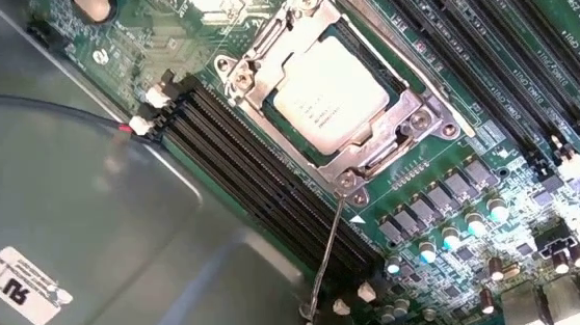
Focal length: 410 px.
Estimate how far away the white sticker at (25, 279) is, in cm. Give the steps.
Real span ~ 1.7 cm
Edge pixels: (6, 304), (36, 266)
Span in pixels = sqrt((36 - 6)**2 + (304 - 266)**2) = 48 px
Distance from the camera = focal length * real span / span in pixels = 410 * 1.7 / 48 = 14.5 cm
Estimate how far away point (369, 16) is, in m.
0.168
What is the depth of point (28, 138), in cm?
18.3
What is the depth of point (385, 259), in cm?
23.2
